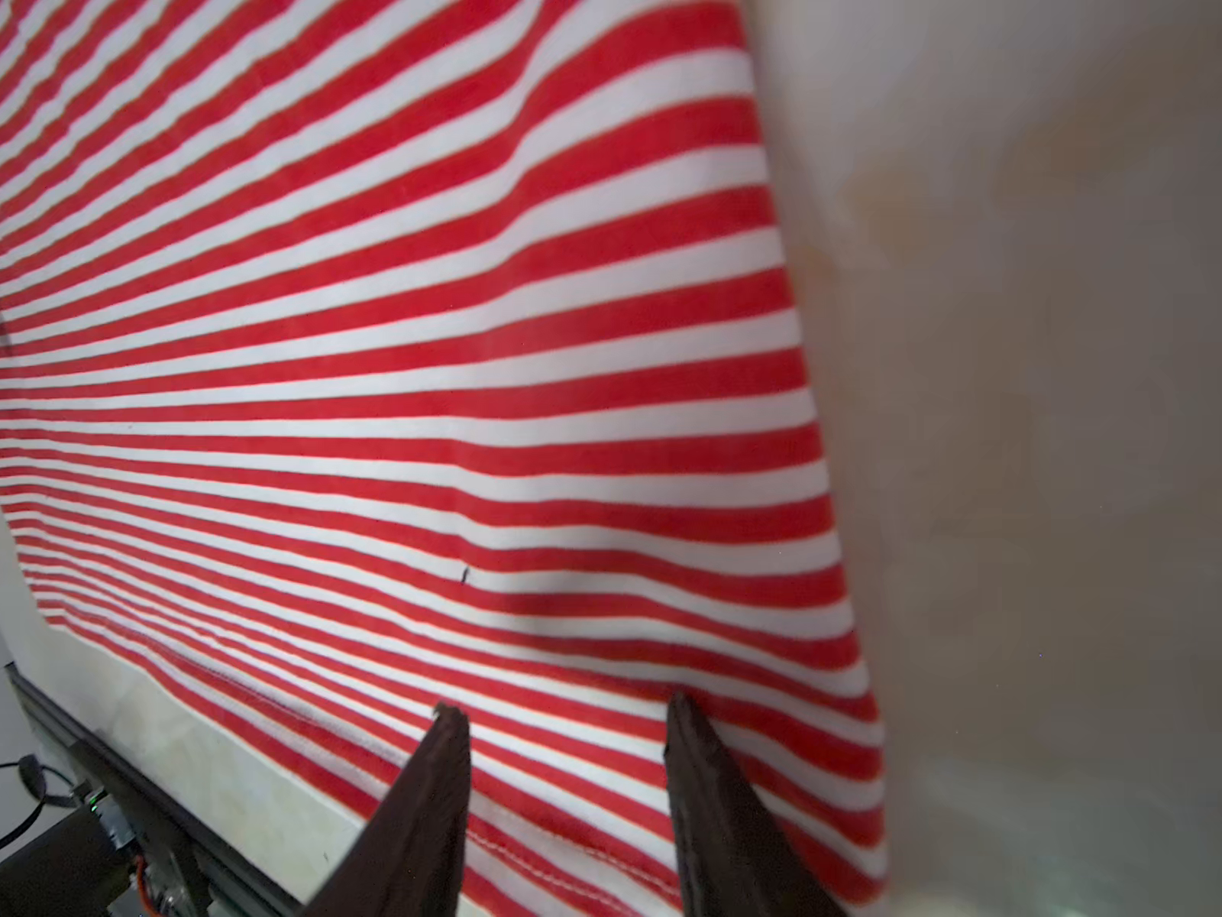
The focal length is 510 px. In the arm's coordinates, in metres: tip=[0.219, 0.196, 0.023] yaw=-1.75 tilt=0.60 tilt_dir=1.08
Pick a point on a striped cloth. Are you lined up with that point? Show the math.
Striped cloth: pixel (390, 415)
Going straight down, the gripper lands at: (589, 696)
Gap right in the image ~ -0.047 m
Gap up in the image ~ 0.048 m
Image right, in the arm's axes = (cos(yaw), sin(yaw)) = (cos(-1.75), sin(-1.75)) = (-0.178, -0.984)
Image up, in the arm's axes = (-sin(yaw), cos(yaw)) = (0.984, -0.178)
Move = gap right * image right + gap up * image up = -0.047 * (-0.178, -0.984) + 0.048 * (0.984, -0.178) = (0.056, 0.038) m
Target = tip + move = (0.219, 0.196) + (0.056, 0.038) = (0.275, 0.234) m
Length of the move = sqrt(0.056**2 + 0.038**2) = 0.068 m
Lined up (within 0.02 m)? 0.068 >= 0.02, so no
